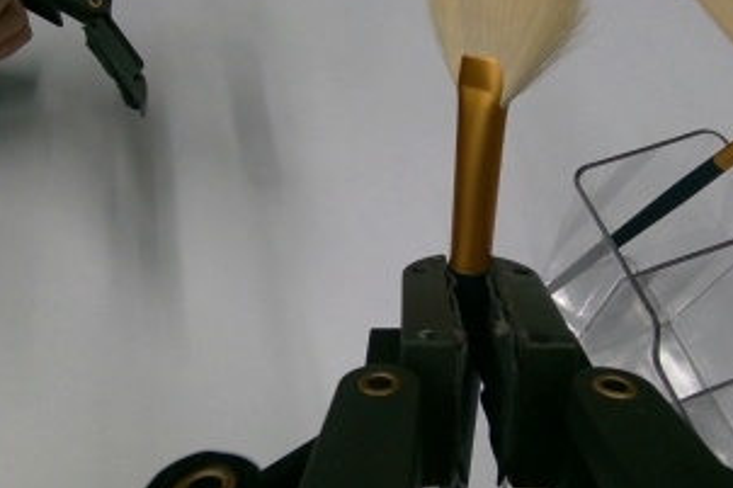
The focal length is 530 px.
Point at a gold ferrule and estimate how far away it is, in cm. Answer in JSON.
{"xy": [481, 112], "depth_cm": 8.5}
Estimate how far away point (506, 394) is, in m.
0.077
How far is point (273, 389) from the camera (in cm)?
26.3
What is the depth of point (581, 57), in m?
0.355
